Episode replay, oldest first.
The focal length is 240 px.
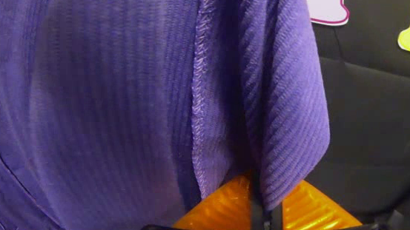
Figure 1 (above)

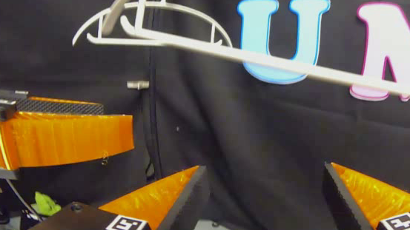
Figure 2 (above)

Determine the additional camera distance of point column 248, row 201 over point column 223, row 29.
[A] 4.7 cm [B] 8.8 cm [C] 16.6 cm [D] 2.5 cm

[C]

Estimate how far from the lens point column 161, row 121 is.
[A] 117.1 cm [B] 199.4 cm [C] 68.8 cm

[A]

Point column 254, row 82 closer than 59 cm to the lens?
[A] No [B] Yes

[A]

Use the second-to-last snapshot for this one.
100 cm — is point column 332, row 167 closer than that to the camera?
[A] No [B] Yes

[B]

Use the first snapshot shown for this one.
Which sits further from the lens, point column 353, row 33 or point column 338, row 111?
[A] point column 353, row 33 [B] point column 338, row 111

[B]

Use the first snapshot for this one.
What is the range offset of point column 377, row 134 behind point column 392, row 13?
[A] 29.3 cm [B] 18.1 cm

[B]

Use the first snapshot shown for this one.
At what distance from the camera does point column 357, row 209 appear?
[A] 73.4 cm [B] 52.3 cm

[A]

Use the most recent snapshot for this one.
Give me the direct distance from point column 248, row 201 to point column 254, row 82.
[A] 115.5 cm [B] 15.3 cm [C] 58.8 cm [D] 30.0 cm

[C]

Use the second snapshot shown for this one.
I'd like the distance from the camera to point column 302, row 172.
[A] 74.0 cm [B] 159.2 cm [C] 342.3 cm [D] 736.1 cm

[A]

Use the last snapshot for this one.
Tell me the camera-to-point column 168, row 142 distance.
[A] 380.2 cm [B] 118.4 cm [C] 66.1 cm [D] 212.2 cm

[B]

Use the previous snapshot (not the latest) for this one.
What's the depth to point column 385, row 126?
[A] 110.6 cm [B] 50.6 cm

[B]

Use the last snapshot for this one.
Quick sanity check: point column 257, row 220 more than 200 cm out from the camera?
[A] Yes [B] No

[B]

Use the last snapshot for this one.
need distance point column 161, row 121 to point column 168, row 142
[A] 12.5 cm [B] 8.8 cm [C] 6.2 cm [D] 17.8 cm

[A]

